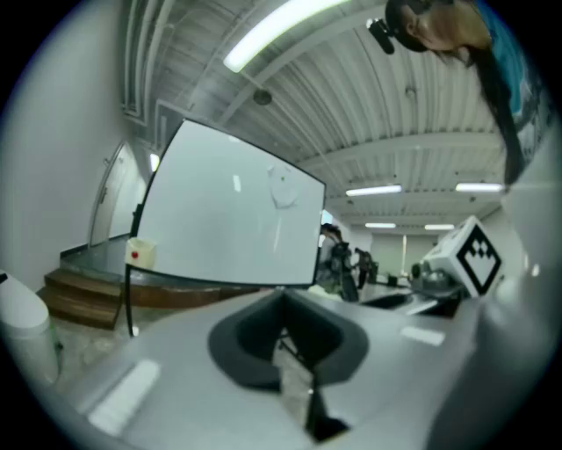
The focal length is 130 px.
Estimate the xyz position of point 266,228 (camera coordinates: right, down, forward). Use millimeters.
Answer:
(-103, 21, 843)

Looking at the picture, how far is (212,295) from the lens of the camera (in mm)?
1671

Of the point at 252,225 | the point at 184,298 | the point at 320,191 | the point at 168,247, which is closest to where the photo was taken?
the point at 168,247

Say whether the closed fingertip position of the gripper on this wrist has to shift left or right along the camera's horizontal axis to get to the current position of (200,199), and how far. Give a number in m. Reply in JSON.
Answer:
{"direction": "left", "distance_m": 0.451}

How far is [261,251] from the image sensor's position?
0.814m

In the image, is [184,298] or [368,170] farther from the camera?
[368,170]

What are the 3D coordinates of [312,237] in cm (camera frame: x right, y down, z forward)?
(23.9, 10.4, 105.1)

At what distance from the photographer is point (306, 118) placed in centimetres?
162.5

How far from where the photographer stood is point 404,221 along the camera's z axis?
380.0 centimetres

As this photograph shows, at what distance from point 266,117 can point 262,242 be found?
199.6 cm

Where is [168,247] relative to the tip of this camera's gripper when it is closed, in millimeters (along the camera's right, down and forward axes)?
(-588, 61, 435)

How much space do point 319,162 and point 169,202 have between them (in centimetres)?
261.0

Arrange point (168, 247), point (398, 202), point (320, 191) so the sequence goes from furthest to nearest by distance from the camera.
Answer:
point (398, 202)
point (320, 191)
point (168, 247)

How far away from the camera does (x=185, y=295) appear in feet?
4.623

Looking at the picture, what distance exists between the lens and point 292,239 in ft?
3.109

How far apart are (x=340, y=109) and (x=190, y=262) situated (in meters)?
2.288

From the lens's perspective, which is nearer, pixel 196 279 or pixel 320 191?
pixel 196 279

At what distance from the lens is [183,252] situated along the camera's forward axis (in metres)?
0.584

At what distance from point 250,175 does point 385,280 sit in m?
7.055

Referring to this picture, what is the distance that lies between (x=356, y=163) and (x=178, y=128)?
2813 mm

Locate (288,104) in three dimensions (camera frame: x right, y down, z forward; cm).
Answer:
(8.0, -164.8, 143.6)

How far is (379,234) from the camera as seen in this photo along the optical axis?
5.285 m

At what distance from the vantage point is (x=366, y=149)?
1783mm

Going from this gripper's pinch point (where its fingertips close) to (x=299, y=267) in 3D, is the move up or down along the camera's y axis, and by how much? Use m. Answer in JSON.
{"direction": "down", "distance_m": 0.270}

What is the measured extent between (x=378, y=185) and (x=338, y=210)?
2009mm

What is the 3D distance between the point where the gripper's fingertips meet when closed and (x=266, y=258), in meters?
0.746

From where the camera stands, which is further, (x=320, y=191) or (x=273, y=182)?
(x=320, y=191)
